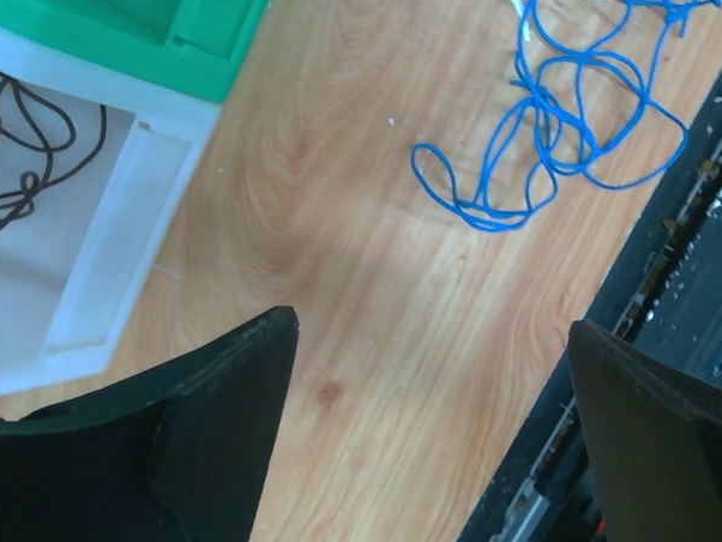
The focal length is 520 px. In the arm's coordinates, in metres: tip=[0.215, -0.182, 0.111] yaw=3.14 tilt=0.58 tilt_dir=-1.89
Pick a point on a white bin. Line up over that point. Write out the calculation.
White bin: at (23, 311)
Spot straight below the gripper: (390, 229)
Offset right in the picture ≈ -0.150 m
Offset up in the picture ≈ -0.020 m
Picture right, in the arm's axes = (cos(yaw), sin(yaw)) = (cos(3.14), sin(3.14)) = (-1.000, 0.002)
Picture up, in the arm's axes = (-sin(yaw), cos(yaw)) = (-0.002, -1.000)
Move = offset right × picture right + offset up × picture up = -0.150 × (-1.000, 0.002) + (-0.020) × (-0.002, -1.000) = (0.150, 0.020) m
New position = tip + move = (0.215, -0.182) + (0.150, 0.020) = (0.365, -0.162) m
Distance to move = √(0.150² + 0.020²) = 0.151 m
Lined up already (within 0.02 m)? 0.151 ≥ 0.02, so no
